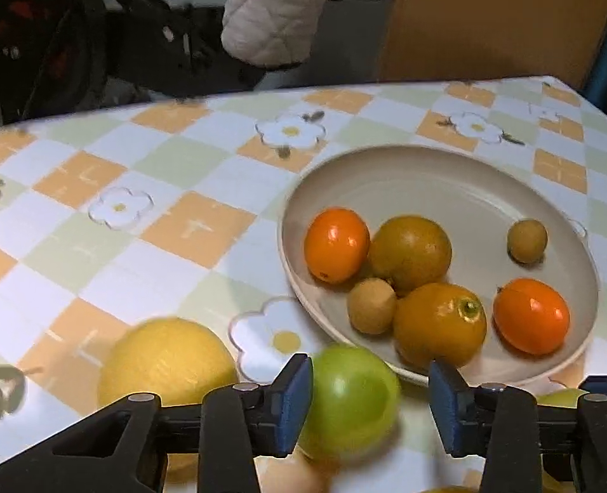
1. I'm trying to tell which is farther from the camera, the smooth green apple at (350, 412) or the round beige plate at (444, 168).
round beige plate
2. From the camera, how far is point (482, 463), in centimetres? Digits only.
19.5
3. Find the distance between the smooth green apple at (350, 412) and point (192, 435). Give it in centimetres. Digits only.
6.8
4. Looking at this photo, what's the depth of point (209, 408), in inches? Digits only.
3.9
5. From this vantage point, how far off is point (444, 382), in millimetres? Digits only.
130
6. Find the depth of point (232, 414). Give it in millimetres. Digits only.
97
